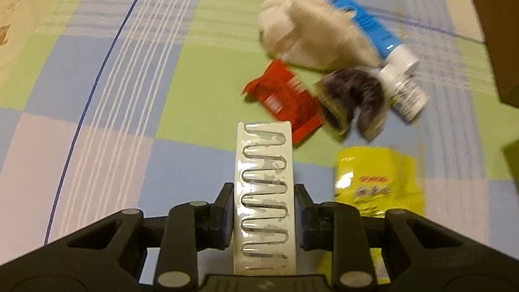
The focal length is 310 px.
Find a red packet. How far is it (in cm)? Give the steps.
Position in the image: (286, 103)
Opposite edges: (259, 76), (316, 131)
Size in the image = √((316 - 259)² + (131 - 76)²) = 79 px
Physical size ≈ 6.0 cm
Distance from the camera = focal length · physical size / size in the image = 310 · 6.0 / 79 = 23.5 cm
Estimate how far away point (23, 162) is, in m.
0.21
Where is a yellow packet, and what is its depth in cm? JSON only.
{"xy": [378, 179], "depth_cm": 20.5}
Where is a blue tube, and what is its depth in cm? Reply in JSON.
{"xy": [362, 17], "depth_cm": 29.4}
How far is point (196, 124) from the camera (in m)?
0.24
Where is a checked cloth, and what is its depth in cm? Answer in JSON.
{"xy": [148, 59], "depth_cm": 26.7}
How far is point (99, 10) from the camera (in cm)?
29.2
